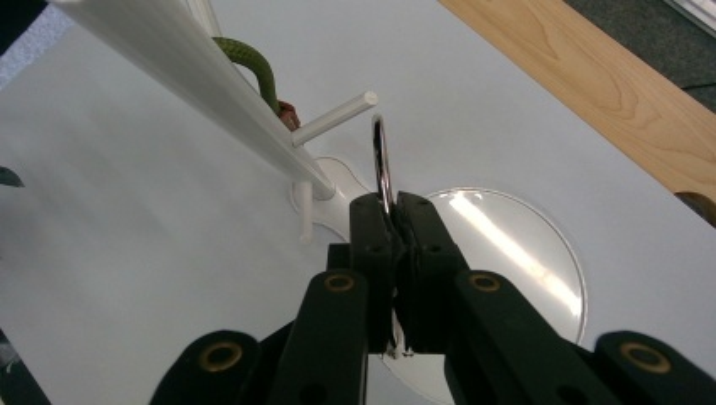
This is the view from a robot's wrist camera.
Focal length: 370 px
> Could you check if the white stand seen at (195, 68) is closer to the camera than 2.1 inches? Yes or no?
No.
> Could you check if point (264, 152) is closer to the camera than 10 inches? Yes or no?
Yes.
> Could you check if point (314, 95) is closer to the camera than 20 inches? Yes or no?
Yes.
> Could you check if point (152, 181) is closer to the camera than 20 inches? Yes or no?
Yes.
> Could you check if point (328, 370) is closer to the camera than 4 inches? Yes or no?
Yes.
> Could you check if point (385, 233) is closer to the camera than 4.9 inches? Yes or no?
Yes.
